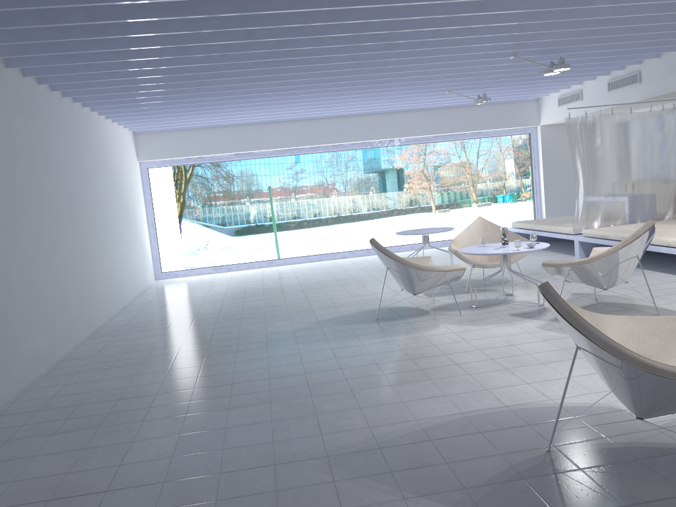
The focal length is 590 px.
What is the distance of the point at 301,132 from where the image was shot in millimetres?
9912

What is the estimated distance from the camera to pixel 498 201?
40.5 ft

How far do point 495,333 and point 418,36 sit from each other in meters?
2.63

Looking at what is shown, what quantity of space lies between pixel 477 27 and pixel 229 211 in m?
7.38

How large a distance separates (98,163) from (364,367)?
4781mm

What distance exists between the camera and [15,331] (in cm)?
432

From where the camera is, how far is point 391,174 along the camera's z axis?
12.0 meters

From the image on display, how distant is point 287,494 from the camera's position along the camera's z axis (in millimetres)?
2440

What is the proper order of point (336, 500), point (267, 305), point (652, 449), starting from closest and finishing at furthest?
point (336, 500), point (652, 449), point (267, 305)

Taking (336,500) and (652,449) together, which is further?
(652,449)

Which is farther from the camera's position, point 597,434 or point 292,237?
point 292,237

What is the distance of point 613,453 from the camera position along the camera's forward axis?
8.22 feet

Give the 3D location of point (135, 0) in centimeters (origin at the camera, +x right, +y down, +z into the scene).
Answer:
(-120, -150, 347)

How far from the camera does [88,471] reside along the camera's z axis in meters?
2.84

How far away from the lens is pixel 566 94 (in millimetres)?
9514

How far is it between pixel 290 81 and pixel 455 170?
6.23m

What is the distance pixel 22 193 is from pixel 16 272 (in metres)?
0.70

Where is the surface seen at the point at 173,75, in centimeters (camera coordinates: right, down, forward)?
(-164, -178, 586)

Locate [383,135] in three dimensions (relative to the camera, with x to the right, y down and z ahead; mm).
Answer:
(780, -2034, 10104)

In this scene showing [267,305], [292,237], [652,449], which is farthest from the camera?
[292,237]

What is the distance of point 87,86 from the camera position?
5.77m

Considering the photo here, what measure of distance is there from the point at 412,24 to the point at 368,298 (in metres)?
2.94

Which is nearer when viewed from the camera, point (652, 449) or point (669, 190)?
point (652, 449)
